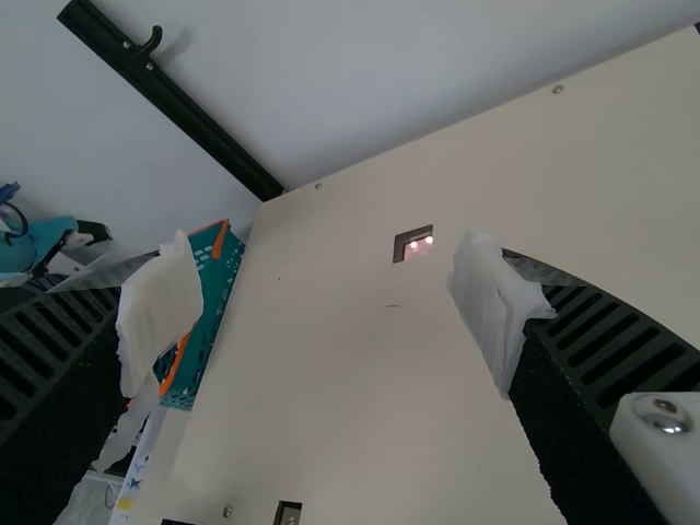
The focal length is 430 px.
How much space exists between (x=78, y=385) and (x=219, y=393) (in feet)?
2.18

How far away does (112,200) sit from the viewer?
1071 mm

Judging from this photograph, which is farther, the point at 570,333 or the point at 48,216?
the point at 48,216

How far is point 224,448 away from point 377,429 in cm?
26.0

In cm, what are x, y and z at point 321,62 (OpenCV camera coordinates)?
(-4.9, -32.3, 69.3)

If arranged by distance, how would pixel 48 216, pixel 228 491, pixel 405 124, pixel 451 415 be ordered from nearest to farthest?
pixel 451 415, pixel 228 491, pixel 405 124, pixel 48 216

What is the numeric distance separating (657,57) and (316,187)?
1.809 feet

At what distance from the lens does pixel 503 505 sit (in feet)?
1.25

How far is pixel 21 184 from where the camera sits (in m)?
1.07

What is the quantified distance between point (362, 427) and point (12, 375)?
472 mm

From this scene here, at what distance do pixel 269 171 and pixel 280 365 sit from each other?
1.465ft

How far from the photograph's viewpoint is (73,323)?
8.2 centimetres

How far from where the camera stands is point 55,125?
0.88 meters

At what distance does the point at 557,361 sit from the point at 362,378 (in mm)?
480

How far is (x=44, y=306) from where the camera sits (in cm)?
8.5

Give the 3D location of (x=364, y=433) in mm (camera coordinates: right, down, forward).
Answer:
(16, 199, 498)

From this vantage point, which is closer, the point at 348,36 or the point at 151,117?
the point at 348,36

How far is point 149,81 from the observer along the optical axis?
0.73 metres

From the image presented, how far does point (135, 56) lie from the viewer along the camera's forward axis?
2.282 ft

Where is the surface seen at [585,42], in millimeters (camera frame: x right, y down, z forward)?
(335, -314, 606)

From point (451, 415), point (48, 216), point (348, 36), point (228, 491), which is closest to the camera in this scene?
point (451, 415)

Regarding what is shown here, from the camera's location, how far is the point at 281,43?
676 millimetres

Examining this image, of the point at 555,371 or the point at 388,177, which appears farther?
the point at 388,177
